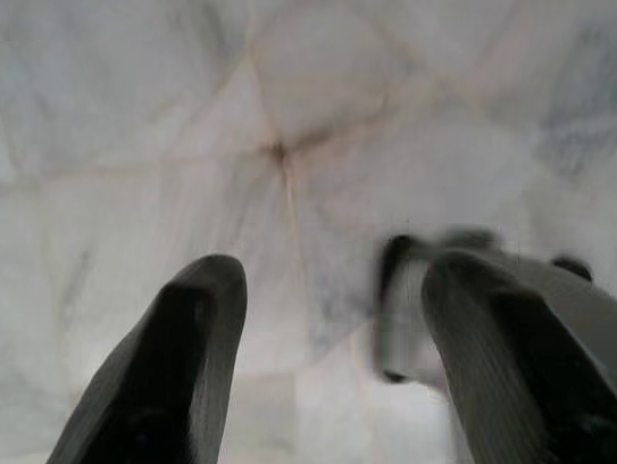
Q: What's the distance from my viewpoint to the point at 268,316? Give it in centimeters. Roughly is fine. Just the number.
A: 66
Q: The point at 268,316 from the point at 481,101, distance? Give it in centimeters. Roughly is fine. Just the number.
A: 42
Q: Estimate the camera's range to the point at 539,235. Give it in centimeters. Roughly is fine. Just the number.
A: 64
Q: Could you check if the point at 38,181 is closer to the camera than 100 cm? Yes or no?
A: yes
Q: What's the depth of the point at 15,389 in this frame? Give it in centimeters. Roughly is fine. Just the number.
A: 69
